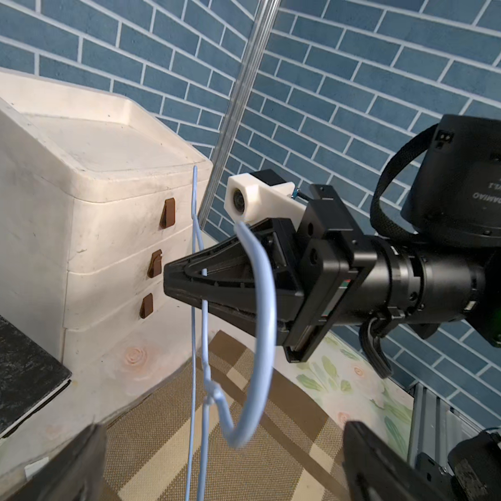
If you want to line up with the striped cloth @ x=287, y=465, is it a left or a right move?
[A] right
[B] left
A
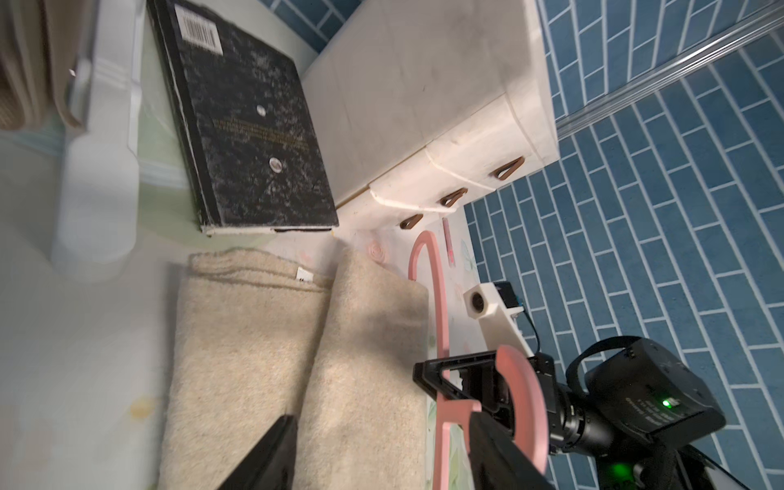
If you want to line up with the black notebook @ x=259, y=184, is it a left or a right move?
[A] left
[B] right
A
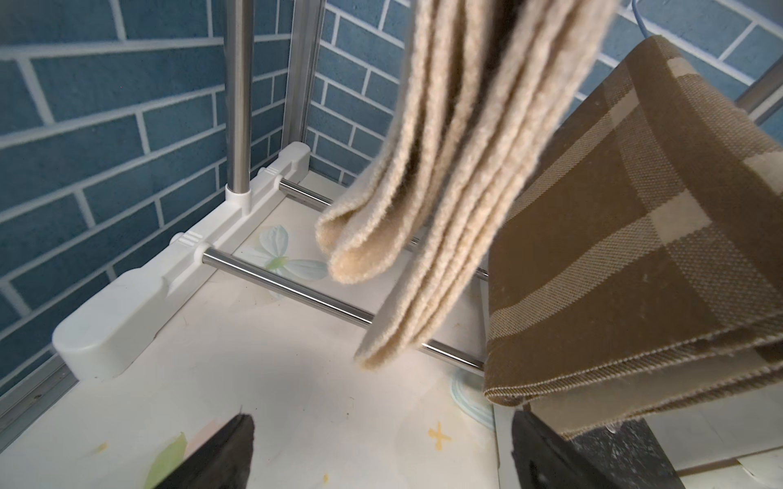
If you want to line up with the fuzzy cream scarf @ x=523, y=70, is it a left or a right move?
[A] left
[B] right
B
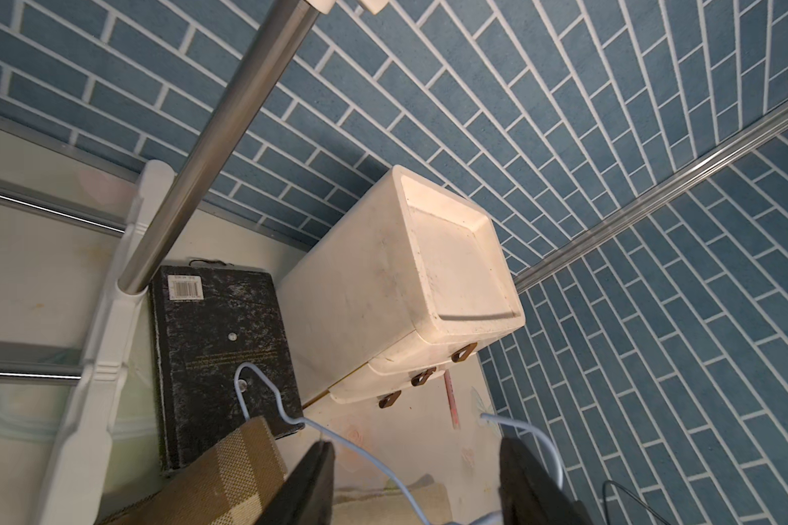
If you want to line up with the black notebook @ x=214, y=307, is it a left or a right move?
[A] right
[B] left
B
